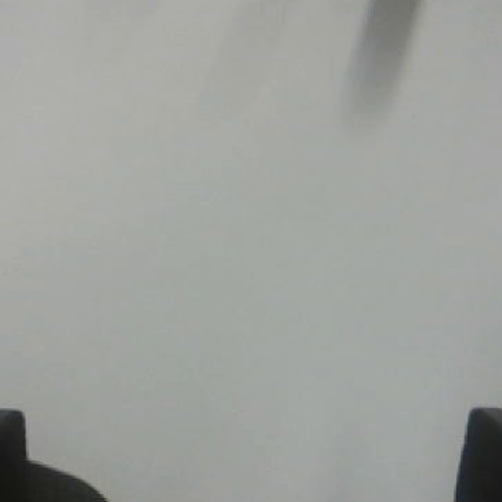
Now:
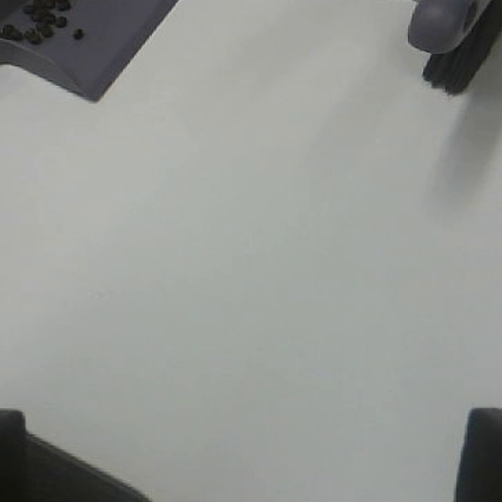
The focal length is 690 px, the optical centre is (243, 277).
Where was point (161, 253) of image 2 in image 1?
[63, 215]
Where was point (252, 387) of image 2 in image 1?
[179, 349]
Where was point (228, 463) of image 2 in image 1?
[164, 432]
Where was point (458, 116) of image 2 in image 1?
[366, 11]
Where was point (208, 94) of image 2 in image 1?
[91, 20]
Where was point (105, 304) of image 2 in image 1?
[11, 282]
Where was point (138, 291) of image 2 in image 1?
[45, 261]
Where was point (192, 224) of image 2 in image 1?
[94, 177]
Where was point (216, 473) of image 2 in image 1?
[152, 445]
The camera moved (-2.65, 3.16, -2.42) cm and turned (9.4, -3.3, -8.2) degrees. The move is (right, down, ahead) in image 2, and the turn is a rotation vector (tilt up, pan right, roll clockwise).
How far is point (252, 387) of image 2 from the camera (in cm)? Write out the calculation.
Same point in image 1: (179, 349)
Lens distortion: small
With the camera's turn undone = (179, 349) rotated by (-9.4, 3.3, 8.2) degrees = (199, 458)
Parallax in y = 458 − 387 = 71 px
Pixels from centre = 458 − 277 = 181 px
Depth = (focal length × move down − pixels from centre × move ahead) ÷ parallax = (690 × 3.16 − 181 × (-2.42)) ÷ 71 = (2180.4 − (-438.02)) ÷ 71 = 2618.42 ÷ 71 = 36.9 cm
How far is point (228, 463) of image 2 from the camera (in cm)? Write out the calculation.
Same point in image 1: (164, 432)
Lens distortion: small
With the camera's turn undone = (164, 432) rotated by (-9.4, 3.3, 8.2) degrees = (170, 544)
Parallax in y = 544 − 463 = 81 px
Pixels from centre = 544 − 277 = 267 px
Depth = (focal length × move down − pixels from centre × move ahead) ÷ parallax = (690 × 3.16 − 267 × (-2.42)) ÷ 81 = (2180.4 − (-646.14)) ÷ 81 = 2826.54 ÷ 81 = 34.9 cm
